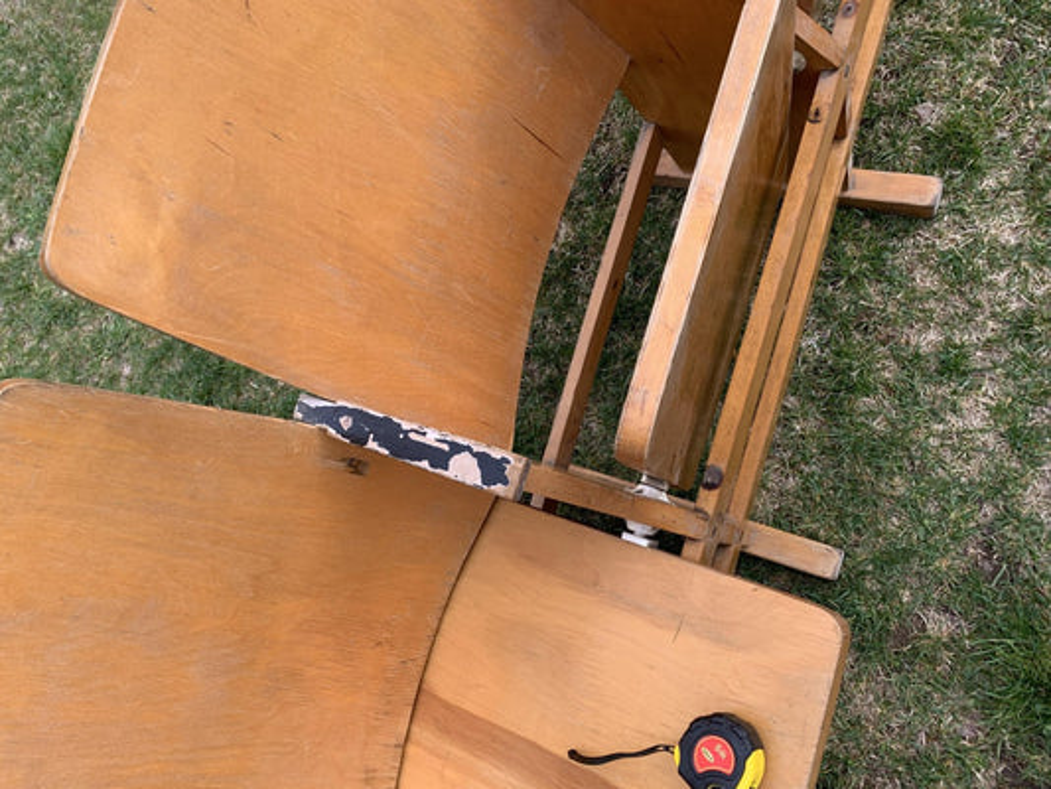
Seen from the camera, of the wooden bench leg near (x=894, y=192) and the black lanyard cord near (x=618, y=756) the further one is the wooden bench leg.
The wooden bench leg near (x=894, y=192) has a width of 43 mm.
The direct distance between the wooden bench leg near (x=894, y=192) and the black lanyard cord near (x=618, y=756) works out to 735 mm.
